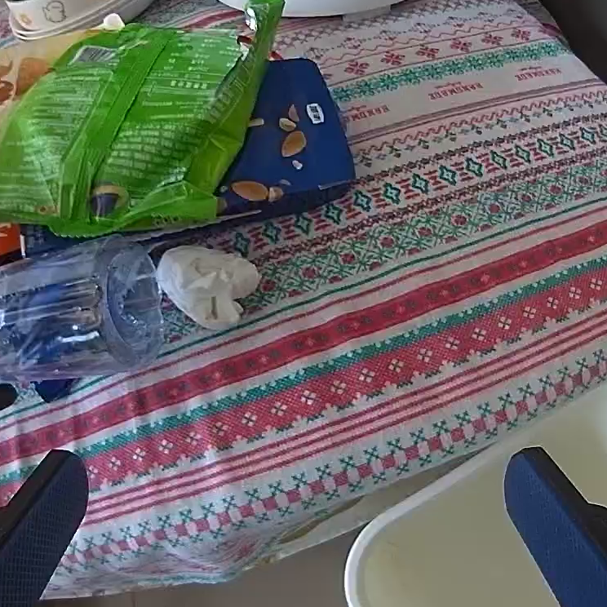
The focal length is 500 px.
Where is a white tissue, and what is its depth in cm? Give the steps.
Position in the image: (206, 282)
Endpoints: (186, 314), (220, 252)
Size in pixels = √((220 - 186)² + (314 - 252)²) = 71 px
Physical size ≈ 3.4 cm
Depth = focal length · physical size / size in pixels = 500 · 3.4 / 71 = 23.9 cm
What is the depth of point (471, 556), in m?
0.288
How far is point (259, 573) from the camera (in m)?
0.477
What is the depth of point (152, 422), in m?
0.238
